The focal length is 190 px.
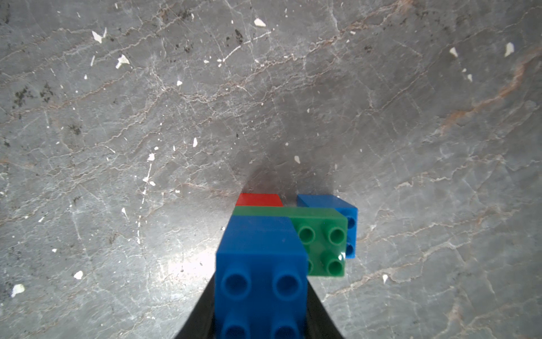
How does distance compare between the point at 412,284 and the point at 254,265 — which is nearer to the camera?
the point at 254,265

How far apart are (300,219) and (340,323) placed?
0.435 feet

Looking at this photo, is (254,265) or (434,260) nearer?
(254,265)

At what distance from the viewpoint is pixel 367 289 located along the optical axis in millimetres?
169

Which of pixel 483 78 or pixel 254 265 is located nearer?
pixel 254 265

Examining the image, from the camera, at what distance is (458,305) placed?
17.3cm

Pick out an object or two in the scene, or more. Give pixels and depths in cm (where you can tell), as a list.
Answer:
- top blue brick [259, 250]: 6.5 cm
- green brick [323, 235]: 10.5 cm
- small red brick [259, 200]

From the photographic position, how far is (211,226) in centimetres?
16.1

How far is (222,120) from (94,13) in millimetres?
123

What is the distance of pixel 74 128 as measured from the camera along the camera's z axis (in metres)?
0.152

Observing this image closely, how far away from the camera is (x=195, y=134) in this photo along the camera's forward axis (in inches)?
6.11

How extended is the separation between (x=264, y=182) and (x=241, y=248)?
9.5cm

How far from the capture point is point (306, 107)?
15.6 centimetres

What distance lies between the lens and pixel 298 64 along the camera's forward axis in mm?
154

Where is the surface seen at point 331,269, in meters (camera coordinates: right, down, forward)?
(0.039, 0.051, 0.104)

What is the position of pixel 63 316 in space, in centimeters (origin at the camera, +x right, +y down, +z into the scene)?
(-16.9, 11.7, 16.2)

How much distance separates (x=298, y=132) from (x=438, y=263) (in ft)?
0.552

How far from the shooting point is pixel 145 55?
5.89 inches
